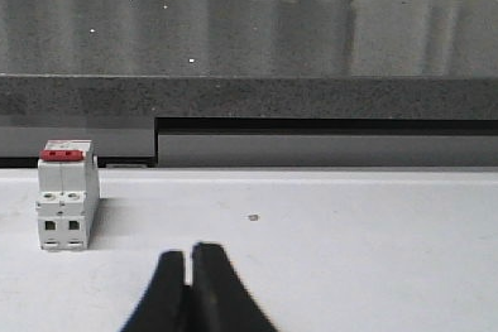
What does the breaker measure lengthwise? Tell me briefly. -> About 82 mm, I think.
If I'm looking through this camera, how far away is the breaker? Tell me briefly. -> About 455 mm.
